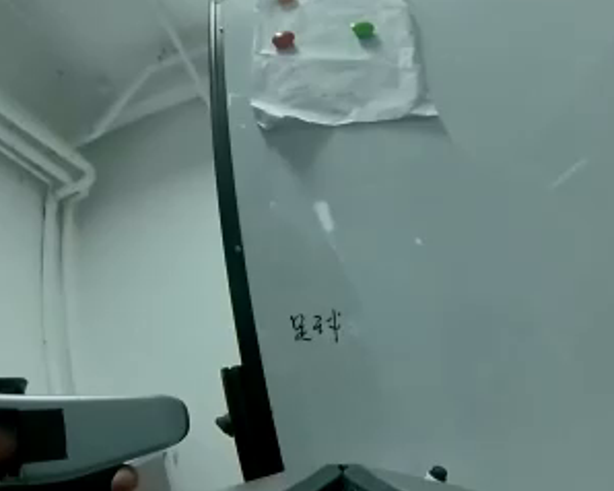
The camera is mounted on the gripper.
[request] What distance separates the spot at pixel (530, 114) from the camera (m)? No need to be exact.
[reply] It's 0.32m away.
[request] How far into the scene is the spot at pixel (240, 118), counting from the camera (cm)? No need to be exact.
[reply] It's 36cm away.
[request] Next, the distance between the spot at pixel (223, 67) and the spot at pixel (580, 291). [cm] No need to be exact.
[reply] Approximately 49cm.
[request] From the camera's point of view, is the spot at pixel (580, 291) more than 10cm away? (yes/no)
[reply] yes
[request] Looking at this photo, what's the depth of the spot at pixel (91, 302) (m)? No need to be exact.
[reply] Close to 2.21m.
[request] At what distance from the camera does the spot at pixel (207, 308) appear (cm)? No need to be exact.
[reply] 207cm.
